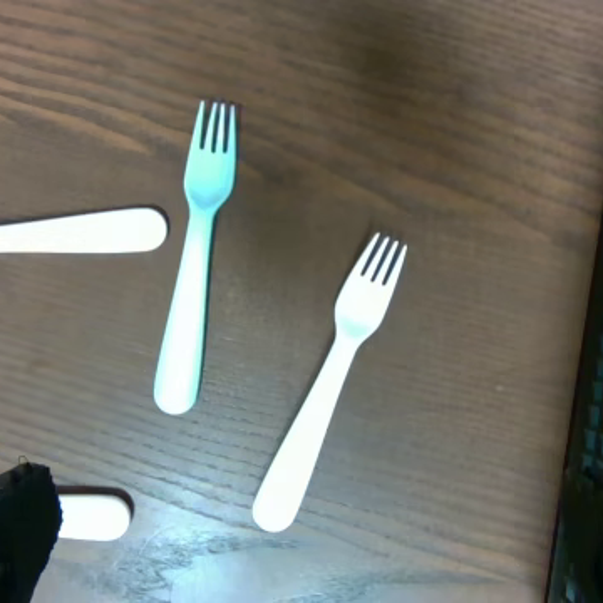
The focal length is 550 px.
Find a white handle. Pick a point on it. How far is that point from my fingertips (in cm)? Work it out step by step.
Where the fingertips would meet: pixel (299, 495), depth ≈ 9.5 cm
White handle: pixel (287, 479), depth ≈ 28.1 cm
Ahead = object depth - fingertip depth = 28.1 - 9.5 = 18.6 cm
Right of the fingertips ≈ -0.8 cm
Down from the fingertips ≈ 5.8 cm
Straight-line distance = sqrt(ahead^2 + right^2 + down^2) = sqrt(18.6^2 + (-0.8)^2 + 5.8^2) = 19.5 cm
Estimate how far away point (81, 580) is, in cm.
27.4
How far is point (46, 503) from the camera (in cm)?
9.8
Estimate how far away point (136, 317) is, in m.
0.283
